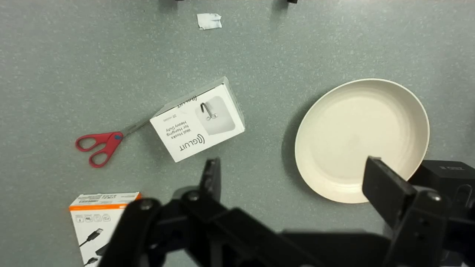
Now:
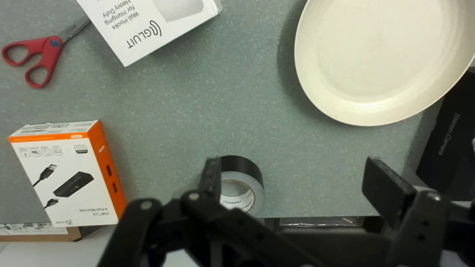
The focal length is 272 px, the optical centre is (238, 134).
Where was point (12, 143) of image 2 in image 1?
[71, 211]
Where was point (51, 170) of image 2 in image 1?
[97, 233]
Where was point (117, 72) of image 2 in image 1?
[160, 157]
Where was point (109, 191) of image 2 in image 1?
hidden
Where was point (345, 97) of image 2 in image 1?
[333, 180]
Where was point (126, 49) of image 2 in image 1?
[178, 151]
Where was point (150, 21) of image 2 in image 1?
[198, 134]
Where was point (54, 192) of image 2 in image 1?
[96, 251]
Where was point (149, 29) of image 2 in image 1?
[196, 139]
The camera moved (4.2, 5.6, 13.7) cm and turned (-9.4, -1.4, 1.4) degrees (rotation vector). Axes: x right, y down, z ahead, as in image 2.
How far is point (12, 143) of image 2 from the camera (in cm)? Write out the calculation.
Match in image 1: (71, 211)
Lens distortion: small
With the camera's turn undone = (71, 211) rotated by (9.4, 1.4, -1.4) degrees = (87, 168)
Shift in x = 87 − 12 = 75 px
Pixels from centre = 87 − 238 = -151 px
Depth = (focal length × move right − pixels from centre × move ahead) / shift = (272 × 4.2 − (-151) × 13.7) / 75 = (1142.4 − (-2068.7)) / 75 = 3211.1 / 75 = 42.8 cm
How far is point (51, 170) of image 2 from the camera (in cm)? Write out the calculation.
Match in image 1: (97, 233)
Lens distortion: small
With the camera's turn undone = (97, 233) rotated by (9.4, 1.4, -1.4) degrees = (113, 187)
Shift in x = 113 − 51 = 62 px
Pixels from centre = 113 − 238 = -125 px
Depth = (focal length × move right − pixels from centre × move ahead) / shift = (272 × 4.2 − (-125) × 13.7) / 62 = (1142.4 − (-1712.5)) / 62 = 2854.9 / 62 = 46.0 cm
